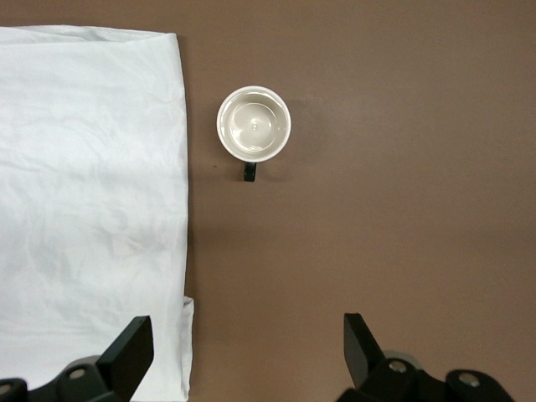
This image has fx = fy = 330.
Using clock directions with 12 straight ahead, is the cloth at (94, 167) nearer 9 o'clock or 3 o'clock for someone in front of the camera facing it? 3 o'clock
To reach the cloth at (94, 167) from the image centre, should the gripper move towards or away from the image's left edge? towards
